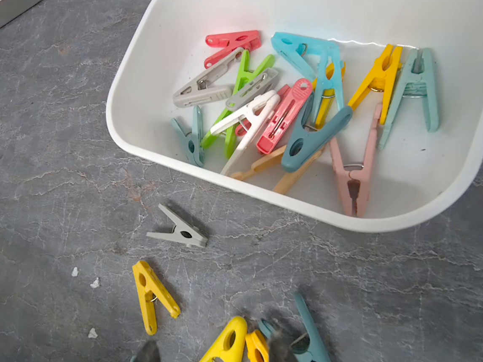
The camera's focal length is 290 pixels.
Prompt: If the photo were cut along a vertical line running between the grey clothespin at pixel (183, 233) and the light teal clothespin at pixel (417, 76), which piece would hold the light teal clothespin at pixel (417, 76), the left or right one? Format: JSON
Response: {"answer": "right"}

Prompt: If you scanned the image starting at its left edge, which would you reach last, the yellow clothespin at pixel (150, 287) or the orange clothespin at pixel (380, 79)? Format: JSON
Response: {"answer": "the orange clothespin"}

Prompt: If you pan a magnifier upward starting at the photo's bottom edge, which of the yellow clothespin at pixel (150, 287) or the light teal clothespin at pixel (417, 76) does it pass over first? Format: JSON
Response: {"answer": "the yellow clothespin"}

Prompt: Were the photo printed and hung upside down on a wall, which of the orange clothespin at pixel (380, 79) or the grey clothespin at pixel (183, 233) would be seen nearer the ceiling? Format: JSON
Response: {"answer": "the grey clothespin"}

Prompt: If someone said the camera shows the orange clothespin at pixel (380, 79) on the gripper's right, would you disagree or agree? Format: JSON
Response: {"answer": "agree"}

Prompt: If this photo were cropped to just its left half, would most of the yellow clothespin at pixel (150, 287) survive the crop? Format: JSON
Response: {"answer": "yes"}

